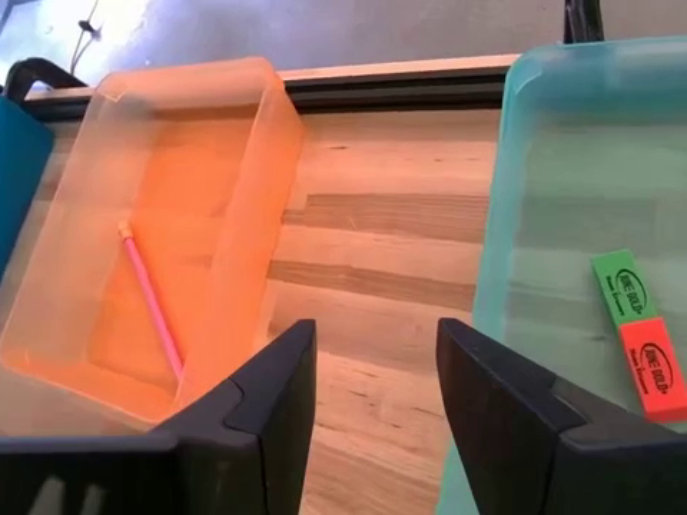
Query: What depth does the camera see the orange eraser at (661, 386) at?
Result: 22.9 centimeters
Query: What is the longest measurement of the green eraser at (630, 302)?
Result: 3.9 centimeters
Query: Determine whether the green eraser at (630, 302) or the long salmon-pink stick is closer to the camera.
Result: The green eraser
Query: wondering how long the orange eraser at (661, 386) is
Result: 5.1 centimeters
